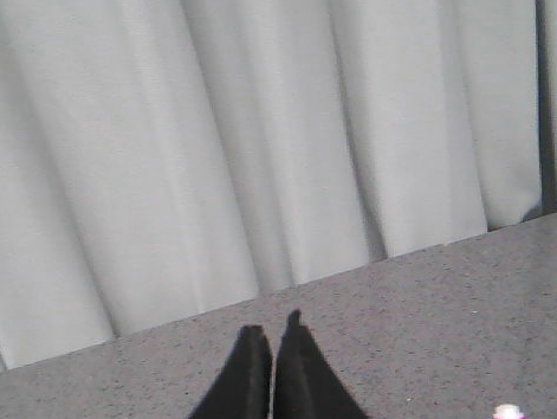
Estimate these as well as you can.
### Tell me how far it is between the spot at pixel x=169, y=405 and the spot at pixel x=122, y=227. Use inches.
About 7.2 in apart.

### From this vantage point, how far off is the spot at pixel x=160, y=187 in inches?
Roughly 22.4 in from the viewpoint.

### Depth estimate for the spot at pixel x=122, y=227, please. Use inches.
The camera is 23.2 in from the spot at pixel x=122, y=227.

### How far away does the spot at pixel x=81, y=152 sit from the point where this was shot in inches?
Estimated at 21.8 in.

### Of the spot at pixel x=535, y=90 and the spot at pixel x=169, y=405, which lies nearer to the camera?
The spot at pixel x=169, y=405 is closer.

